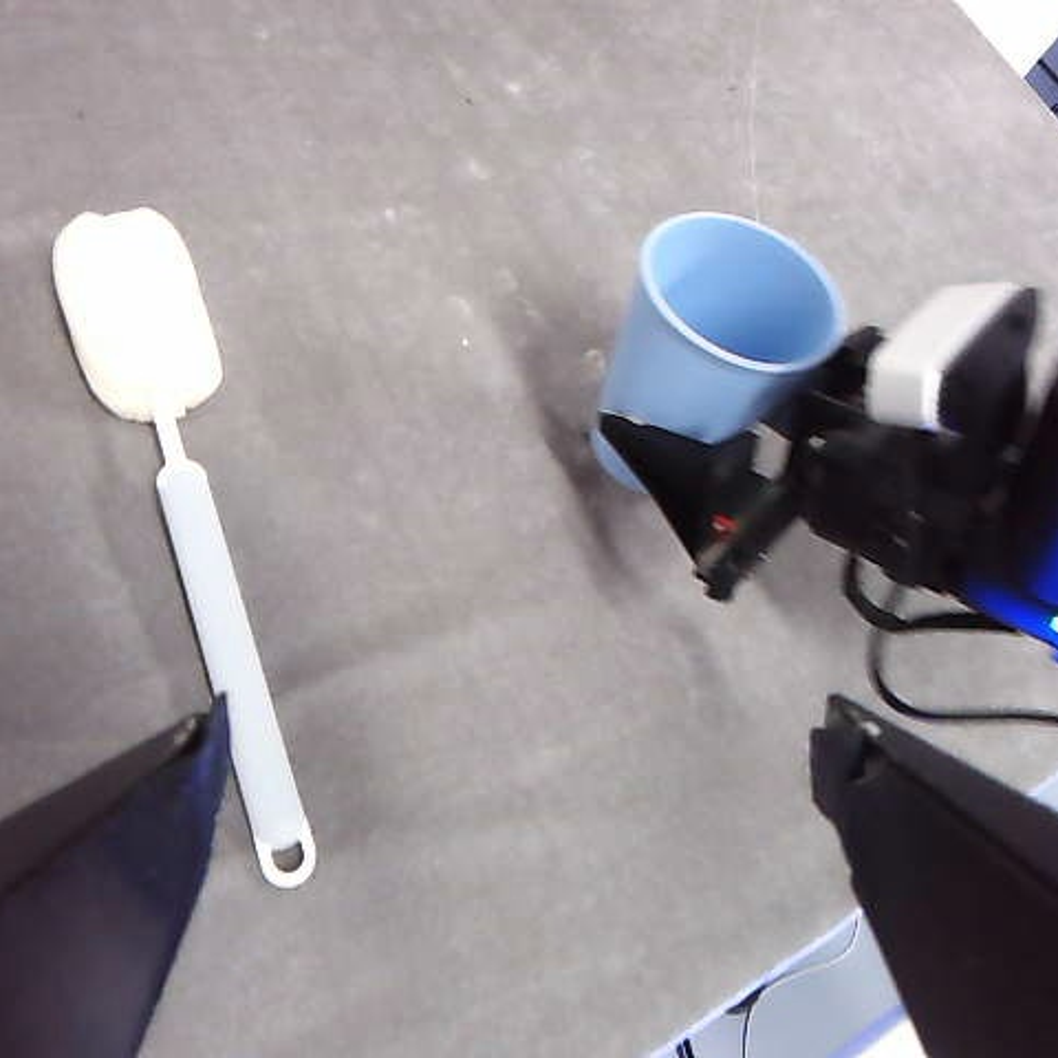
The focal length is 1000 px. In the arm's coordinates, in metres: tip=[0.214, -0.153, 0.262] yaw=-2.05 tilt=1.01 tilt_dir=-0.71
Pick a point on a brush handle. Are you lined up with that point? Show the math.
Brush handle: pixel (221, 642)
Where the gripper would land if lowered straight down: (264, 1028)
Offset right in the image: about -0.036 m
Offset up in the image: about 0.122 m
Image right, in the arm's axes = (cos(yaw), sin(yaw)) = (cos(-2.05), sin(-2.05)) = (-0.461, -0.887)
Image up, in the arm's axes = (-sin(yaw), cos(yaw)) = (0.887, -0.461)
Move = offset right * image right + offset up * image up = -0.036 * (-0.461, -0.887) + 0.122 * (0.887, -0.461) = (0.125, -0.024) m
Goal = tip + move = (0.214, -0.153) + (0.125, -0.024) = (0.339, -0.177) m
Length of the move = sqrt(0.125^2 + (-0.024)^2) = 0.127 m
Lined up (within 0.02 m)? 0.127 >= 0.02, so no
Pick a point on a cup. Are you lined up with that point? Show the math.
Cup: pixel (706, 353)
Where the gripper would land if lowered straight down: (264, 1028)
Offset right in the image: about 0.112 m
Offset up in the image: about 0.210 m
Image right, in the arm's axes = (cos(yaw), sin(yaw)) = (cos(-2.05), sin(-2.05)) = (-0.461, -0.887)
Image up, in the arm's axes = (-sin(yaw), cos(yaw)) = (0.887, -0.461)
Move = offset right * image right + offset up * image up = 0.112 * (-0.461, -0.887) + 0.210 * (0.887, -0.461) = (0.135, -0.196) m
Goal = tip + move = (0.214, -0.153) + (0.135, -0.196) = (0.349, -0.349) m
Length of the move = sqrt(0.135^2 + (-0.196)^2) = 0.238 m
Lined up (within 0.02 m)? 0.238 >= 0.02, so no
